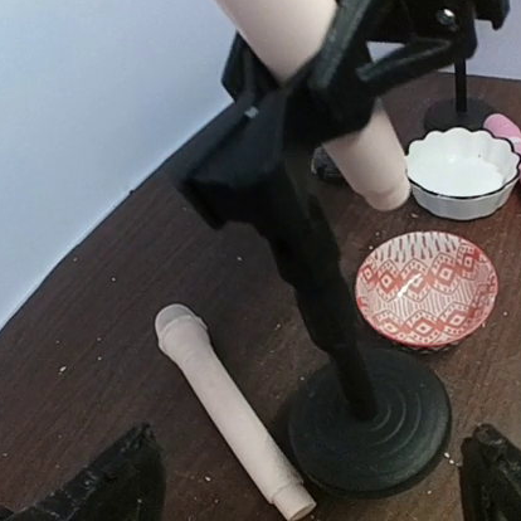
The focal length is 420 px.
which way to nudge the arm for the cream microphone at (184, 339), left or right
Left.

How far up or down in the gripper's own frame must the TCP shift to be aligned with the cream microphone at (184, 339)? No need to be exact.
6 inches down.

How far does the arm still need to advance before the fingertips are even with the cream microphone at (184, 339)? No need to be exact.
About 9 inches.

